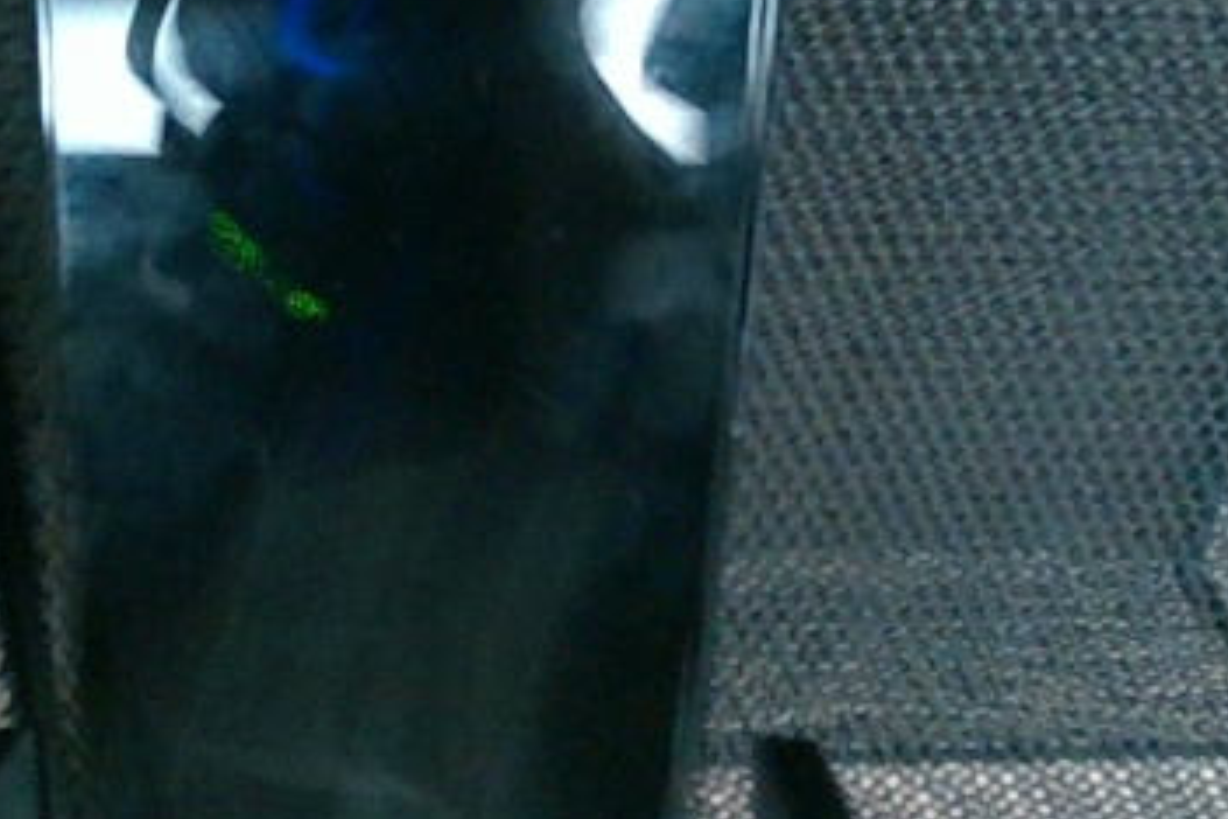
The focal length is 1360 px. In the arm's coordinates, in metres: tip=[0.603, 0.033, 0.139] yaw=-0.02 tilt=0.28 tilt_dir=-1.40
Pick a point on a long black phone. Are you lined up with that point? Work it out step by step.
Long black phone: at (400, 488)
Where the gripper would land: (405, 748)
Gap right in the image ≈ 0.000 m
Gap up in the image ≈ 0.038 m
Image right, in the arm's axes = (cos(yaw), sin(yaw)) = (cos(-0.02), sin(-0.02)) = (1.000, -0.020)
Image up, in the arm's axes = (-sin(yaw), cos(yaw)) = (0.020, 1.000)
Move = gap right × image right + gap up × image up = 0.000 × (1.000, -0.020) + 0.038 × (0.020, 1.000) = (0.001, 0.038) m
Target = tip + move = (0.603, 0.033) + (0.001, 0.038) = (0.604, 0.071) m
Length of the move = √(0.001² + 0.038²) = 0.038 m
Lined up (within 0.02 m)? 0.038 ≥ 0.02, so no
